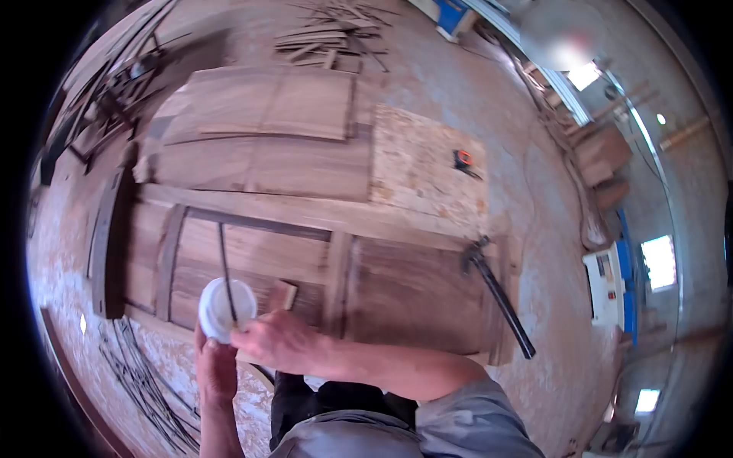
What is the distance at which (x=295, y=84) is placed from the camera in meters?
0.590

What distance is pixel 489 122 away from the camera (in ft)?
6.681

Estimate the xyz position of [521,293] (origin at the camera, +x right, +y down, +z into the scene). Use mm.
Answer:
(1066, 460, 1572)

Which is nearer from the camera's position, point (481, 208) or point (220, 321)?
point (220, 321)

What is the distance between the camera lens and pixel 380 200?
2.096 ft

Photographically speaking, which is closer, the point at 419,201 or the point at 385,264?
the point at 385,264

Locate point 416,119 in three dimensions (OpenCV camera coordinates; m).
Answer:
(0.110, -0.407, 0.755)

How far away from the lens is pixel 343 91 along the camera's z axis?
25.20 inches

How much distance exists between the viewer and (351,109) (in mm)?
640

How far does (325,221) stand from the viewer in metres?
0.528

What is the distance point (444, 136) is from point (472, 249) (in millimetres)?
426

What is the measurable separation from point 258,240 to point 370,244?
26.5 cm

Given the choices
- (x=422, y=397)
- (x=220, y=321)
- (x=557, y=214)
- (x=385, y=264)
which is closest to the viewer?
(x=422, y=397)

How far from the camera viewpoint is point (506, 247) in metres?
0.658

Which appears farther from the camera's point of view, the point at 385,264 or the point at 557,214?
the point at 557,214

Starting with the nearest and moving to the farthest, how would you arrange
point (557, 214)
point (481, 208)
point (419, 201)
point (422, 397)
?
point (422, 397)
point (419, 201)
point (481, 208)
point (557, 214)

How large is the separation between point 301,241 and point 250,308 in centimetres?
22.6

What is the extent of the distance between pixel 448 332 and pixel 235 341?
0.496 metres

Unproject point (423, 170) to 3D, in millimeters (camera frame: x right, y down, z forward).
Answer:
(119, -199, 710)

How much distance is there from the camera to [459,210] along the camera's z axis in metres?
0.712

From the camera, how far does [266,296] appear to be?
0.433 metres

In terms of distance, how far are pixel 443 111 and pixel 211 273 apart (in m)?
1.997

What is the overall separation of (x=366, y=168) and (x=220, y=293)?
0.480 m
